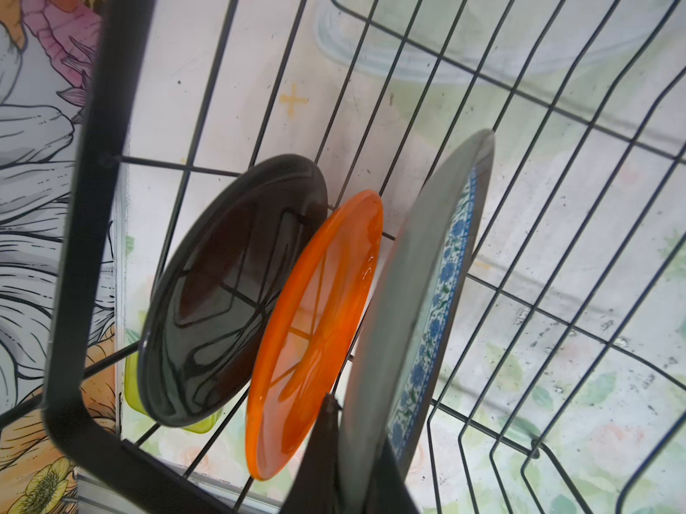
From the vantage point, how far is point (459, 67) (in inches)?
7.77

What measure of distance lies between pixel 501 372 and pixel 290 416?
0.183 m

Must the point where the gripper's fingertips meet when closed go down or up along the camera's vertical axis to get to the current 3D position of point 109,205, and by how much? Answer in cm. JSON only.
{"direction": "up", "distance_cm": 6.6}

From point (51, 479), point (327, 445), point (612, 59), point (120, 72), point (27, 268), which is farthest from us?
point (51, 479)

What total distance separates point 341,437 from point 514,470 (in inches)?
10.71

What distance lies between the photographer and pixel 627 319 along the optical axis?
0.693 ft

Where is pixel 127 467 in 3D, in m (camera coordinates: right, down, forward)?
(-0.092, 0.085, 0.129)

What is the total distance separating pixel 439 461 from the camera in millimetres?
265

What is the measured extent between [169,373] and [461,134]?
0.722 feet

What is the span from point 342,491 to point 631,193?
25.2 centimetres

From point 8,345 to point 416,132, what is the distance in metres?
0.396

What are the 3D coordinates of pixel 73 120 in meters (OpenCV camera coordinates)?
(-0.261, -0.124, 0.281)

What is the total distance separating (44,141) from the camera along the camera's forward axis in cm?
26.3

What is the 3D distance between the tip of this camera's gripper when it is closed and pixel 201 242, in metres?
0.078

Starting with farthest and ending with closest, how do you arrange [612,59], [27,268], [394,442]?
[27,268] → [612,59] → [394,442]

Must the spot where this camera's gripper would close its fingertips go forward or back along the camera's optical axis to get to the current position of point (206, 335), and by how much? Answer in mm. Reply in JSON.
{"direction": "forward", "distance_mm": 39}

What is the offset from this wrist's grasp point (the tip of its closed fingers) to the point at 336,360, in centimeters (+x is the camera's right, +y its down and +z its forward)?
(-0.5, 1.1, 8.4)

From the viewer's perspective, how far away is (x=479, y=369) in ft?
0.792

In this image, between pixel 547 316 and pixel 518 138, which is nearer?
pixel 518 138

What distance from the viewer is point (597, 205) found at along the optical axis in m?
0.197

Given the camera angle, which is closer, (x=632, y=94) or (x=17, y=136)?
(x=632, y=94)

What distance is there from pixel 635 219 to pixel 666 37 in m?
0.107

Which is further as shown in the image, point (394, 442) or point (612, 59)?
point (612, 59)

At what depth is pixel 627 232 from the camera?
0.199 meters

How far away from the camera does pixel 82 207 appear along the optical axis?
10.2 cm

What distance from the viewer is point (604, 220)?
0.655 feet

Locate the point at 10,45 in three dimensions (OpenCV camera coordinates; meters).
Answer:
(-0.264, -0.158, 0.229)
